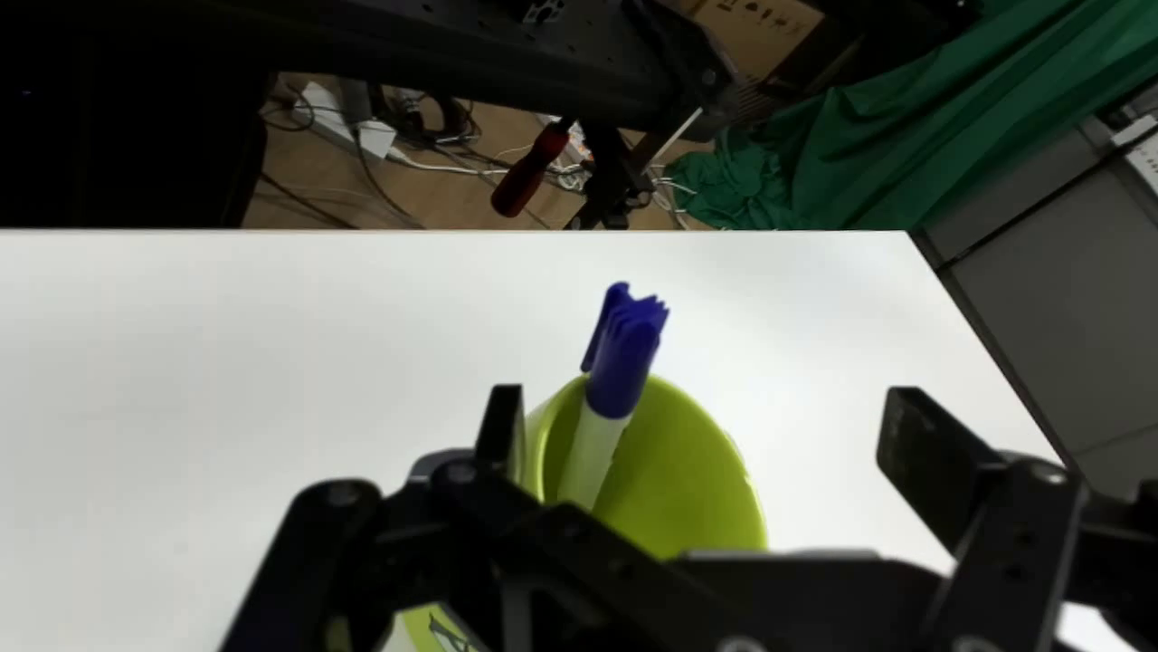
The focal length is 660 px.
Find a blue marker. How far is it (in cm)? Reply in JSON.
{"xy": [625, 340], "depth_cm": 17.0}
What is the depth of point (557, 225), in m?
1.58
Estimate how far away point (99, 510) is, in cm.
19.0
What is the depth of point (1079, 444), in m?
2.39
